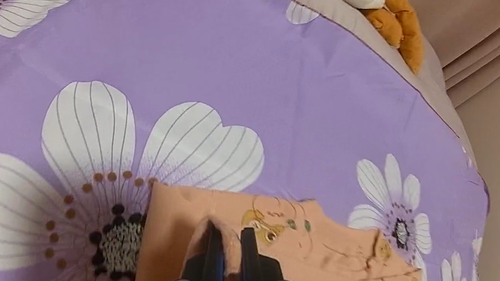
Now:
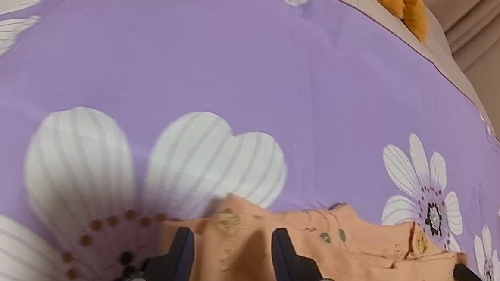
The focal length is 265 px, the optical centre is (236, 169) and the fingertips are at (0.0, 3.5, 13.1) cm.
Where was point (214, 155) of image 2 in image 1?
[205, 139]
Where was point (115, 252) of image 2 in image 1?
[110, 203]
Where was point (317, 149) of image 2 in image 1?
[294, 150]
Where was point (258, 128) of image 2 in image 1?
[245, 123]
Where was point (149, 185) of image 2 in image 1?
[147, 154]
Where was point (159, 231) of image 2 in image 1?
[150, 192]
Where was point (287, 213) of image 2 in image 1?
[259, 196]
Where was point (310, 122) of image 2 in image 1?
[292, 126]
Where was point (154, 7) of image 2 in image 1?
[170, 8]
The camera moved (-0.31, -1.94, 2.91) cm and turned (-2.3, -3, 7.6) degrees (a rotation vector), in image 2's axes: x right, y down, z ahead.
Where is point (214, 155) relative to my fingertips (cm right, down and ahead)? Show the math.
Same point in image 1: (205, 139)
Lens distortion: small
Corrected for the turn = (205, 139) rotated by (2.3, 3, -7.6) degrees = (214, 132)
Disparity in y = 132 - 155 = -23 px
Pixels from centre = 132 - 169 = -37 px
Depth = (focal length * move down - pixels from centre * move ahead) / disparity = (265 * (-1.94) - (-37) * 2.91) / (-23) = (-514.1 - (-107.67)) / (-23) = -406.43 / (-23) = 17.7 cm
Right of the camera = (x - centre x) * depth / focal length = (214 - 236) * 17.7 / 265 = -1.5 cm
Down from the camera = (y - centre y) * depth / focal length = (155 - 169) * 17.7 / 265 = -0.9 cm
From the fingertips = (right, down, depth) - fingertips = (-1.5, -0.9, 17.7) - (0.0, 3.5, 13.1) = (-1.5, -4.4, 4.6) cm
Between the fingers? no
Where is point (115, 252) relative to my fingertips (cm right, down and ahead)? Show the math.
Same point in image 1: (110, 203)
Lens distortion: too large to triangulate
Estimated depth: about 12.4 cm
Right of the camera: about -6.4 cm
Down from the camera: about 4.4 cm
From the fingertips = (right, down, depth) - fingertips = (-6.4, 4.4, 12.4) - (0.0, 3.5, 13.1) = (-6.4, 0.9, -0.7) cm
Between the fingers? no
